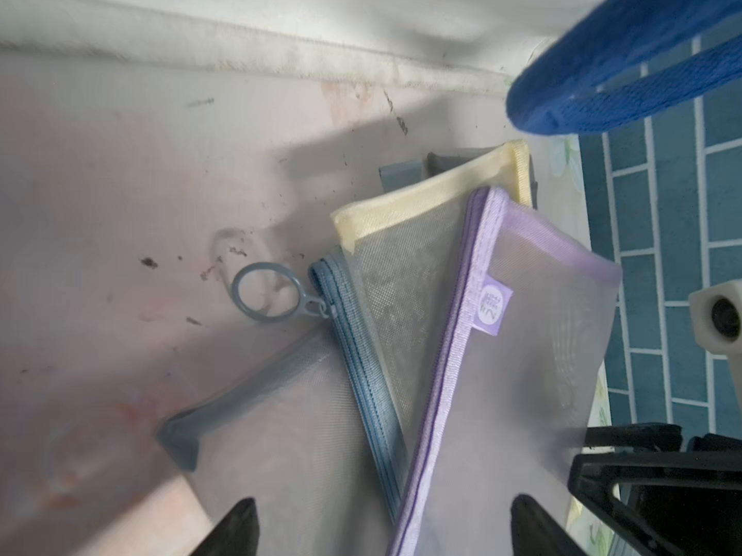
> In which direction and by how much should the end effector translate sideways to align with the canvas bag @ (221,22)? Roughly is fine. Tell me briefly.
Roughly 0.05 m left for the canvas bag @ (221,22).
> How far in front of the tool tip does the canvas bag @ (221,22) sit along the tool axis, ignoring sideways offset? Roughly is fine. Tell me briefly.
0.06 m more.
